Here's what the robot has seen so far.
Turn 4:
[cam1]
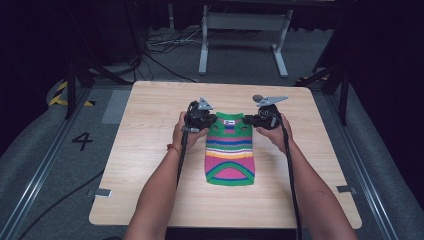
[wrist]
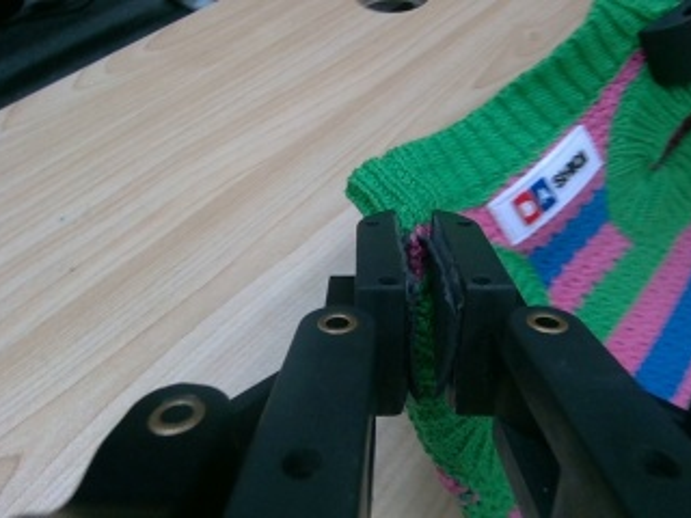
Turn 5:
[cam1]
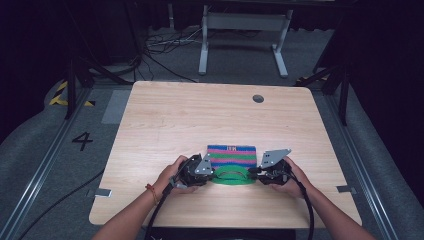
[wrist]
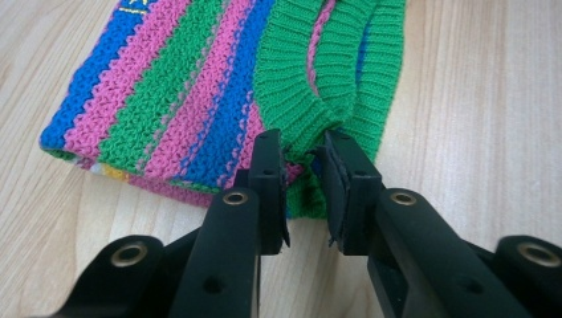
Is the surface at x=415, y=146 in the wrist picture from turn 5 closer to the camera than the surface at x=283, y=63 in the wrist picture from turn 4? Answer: Yes.
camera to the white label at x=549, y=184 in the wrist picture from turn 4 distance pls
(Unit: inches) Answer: 5 inches.
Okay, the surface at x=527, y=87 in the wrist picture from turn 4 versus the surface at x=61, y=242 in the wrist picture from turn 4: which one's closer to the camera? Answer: The surface at x=527, y=87 in the wrist picture from turn 4.
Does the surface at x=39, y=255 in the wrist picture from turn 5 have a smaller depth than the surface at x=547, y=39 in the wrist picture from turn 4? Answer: Yes.
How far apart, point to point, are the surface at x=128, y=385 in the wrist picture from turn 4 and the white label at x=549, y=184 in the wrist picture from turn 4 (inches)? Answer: 6 inches.
